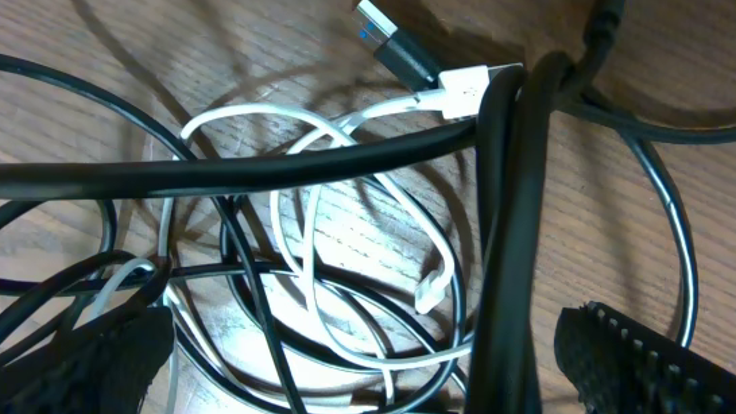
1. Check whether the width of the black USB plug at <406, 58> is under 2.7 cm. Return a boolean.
true
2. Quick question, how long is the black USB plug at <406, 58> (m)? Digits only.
0.034
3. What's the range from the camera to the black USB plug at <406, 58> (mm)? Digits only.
126
